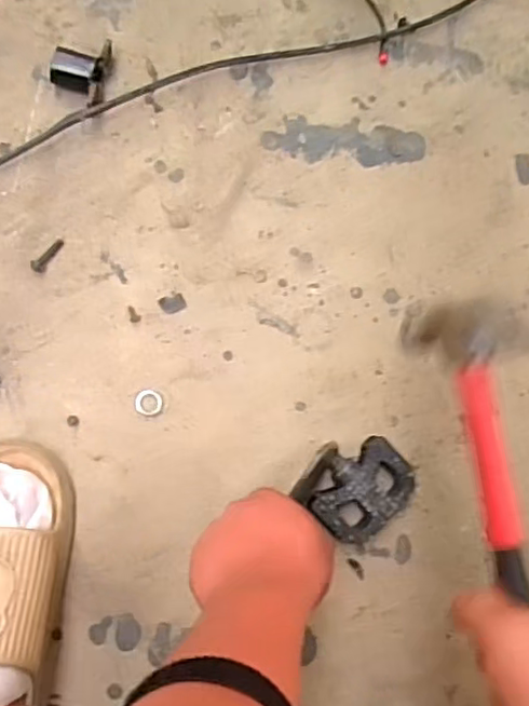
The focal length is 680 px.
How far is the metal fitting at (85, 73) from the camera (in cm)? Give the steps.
Edge pixels: (50, 82), (110, 41)
True size ≈ 6.1 cm
Size in pixels = √((110 − 50)² + (82 − 41)²) = 73 px
Distance = focal length × true size ÷ size in pixels = 680 × 6.1 ÷ 73 = 56.8 cm
